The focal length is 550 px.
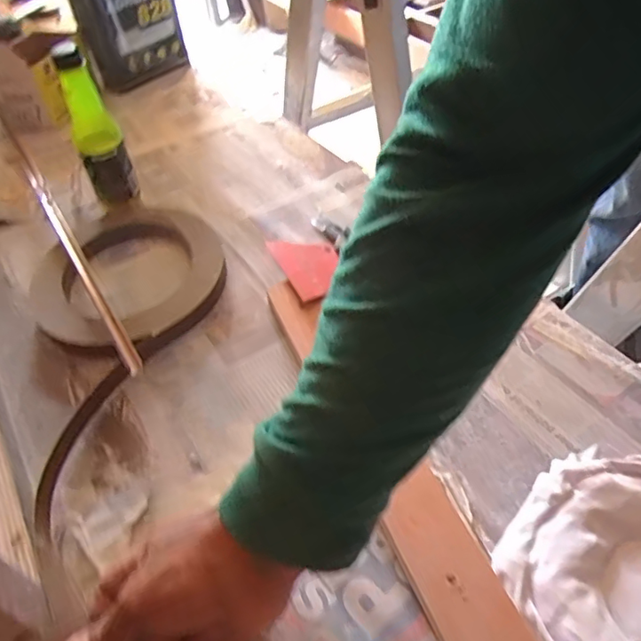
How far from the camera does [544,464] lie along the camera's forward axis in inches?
16.89

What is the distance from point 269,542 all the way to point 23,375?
363mm

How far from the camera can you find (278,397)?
501mm

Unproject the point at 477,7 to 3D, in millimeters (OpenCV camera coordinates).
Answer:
(60, -120, 209)

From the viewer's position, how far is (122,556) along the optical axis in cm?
39.2

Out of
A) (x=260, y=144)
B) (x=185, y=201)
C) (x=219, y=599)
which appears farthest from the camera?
(x=260, y=144)

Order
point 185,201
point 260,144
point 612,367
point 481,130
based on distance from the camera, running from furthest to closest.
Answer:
point 260,144, point 185,201, point 612,367, point 481,130

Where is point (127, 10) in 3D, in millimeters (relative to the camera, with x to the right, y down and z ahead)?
(-312, -501, 882)

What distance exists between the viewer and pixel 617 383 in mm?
478

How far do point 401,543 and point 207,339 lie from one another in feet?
0.87

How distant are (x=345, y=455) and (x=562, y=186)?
0.520 ft

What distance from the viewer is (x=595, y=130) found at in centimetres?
21.4

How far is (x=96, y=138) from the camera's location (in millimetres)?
673

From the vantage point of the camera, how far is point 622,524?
1.242 feet

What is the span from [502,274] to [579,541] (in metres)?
0.23

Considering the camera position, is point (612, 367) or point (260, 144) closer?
point (612, 367)

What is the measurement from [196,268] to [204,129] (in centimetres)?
34.4

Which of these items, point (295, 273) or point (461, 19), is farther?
point (295, 273)

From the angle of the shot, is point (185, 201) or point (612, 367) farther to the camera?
point (185, 201)

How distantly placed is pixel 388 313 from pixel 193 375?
0.999 ft

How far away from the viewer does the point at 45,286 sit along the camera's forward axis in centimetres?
58.8

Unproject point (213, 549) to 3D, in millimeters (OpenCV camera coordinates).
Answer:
(-61, 132, 314)

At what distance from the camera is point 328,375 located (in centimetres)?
27.7
